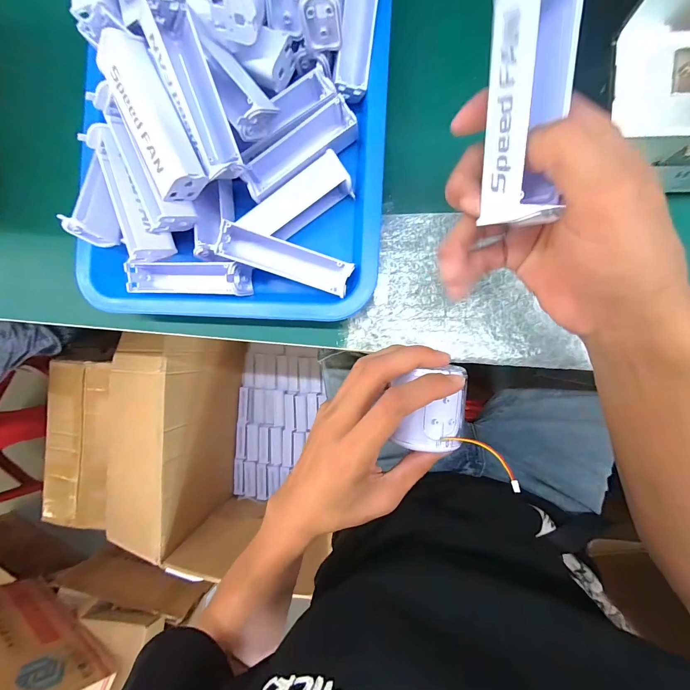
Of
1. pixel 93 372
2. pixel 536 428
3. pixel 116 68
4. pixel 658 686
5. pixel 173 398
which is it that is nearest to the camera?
pixel 658 686

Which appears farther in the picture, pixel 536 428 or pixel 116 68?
pixel 536 428

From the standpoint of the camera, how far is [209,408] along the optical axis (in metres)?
0.82

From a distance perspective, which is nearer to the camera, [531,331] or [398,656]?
[398,656]

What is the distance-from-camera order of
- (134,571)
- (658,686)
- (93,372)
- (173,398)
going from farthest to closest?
(134,571) > (93,372) > (173,398) > (658,686)

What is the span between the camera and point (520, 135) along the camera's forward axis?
0.15 meters

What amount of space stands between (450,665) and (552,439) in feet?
1.07

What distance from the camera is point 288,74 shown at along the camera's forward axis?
0.27m

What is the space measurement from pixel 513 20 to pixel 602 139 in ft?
0.22

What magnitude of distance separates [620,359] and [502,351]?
8.5 centimetres

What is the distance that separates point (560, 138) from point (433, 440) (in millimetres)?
176

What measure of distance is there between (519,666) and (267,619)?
8.56 inches

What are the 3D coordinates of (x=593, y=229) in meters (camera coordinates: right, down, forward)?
(0.105, -0.049, 0.141)

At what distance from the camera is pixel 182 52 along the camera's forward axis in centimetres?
23.6

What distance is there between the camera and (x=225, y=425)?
0.92 metres

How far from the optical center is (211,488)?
83.6cm

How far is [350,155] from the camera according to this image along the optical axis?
28.4cm

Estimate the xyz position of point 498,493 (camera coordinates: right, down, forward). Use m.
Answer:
(0.185, 0.178, 0.398)

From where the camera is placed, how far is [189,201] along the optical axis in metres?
0.26

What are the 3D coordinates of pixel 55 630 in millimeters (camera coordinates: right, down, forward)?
(-670, 660, 768)

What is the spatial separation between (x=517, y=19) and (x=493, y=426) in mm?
439

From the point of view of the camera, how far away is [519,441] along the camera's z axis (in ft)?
1.50

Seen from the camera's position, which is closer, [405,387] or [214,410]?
[405,387]
